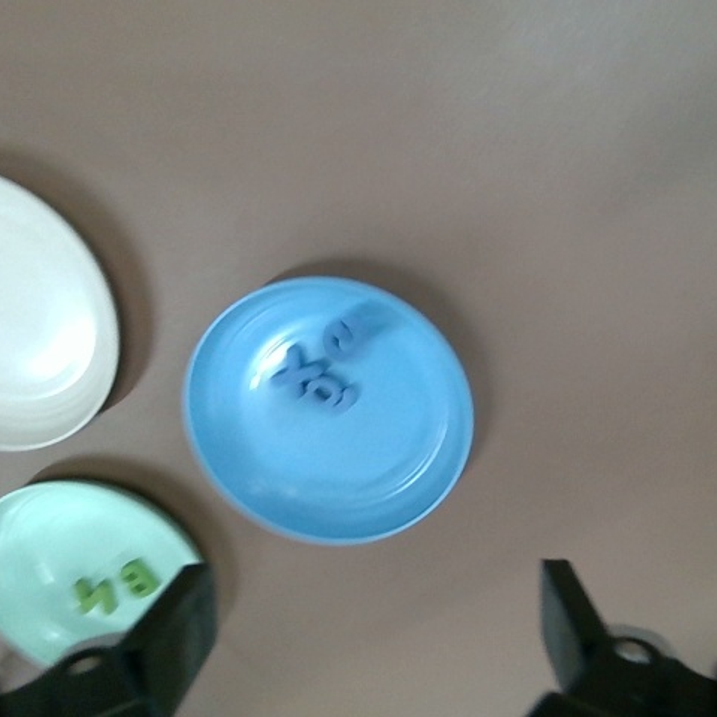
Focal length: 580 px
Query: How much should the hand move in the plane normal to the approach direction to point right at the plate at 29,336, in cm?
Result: Left 27.7 centimeters; up 4.7 centimeters
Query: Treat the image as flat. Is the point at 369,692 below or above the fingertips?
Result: Below
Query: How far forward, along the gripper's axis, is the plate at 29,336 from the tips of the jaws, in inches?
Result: Around 10.8 inches
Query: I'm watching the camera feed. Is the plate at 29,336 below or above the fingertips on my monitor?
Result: Above
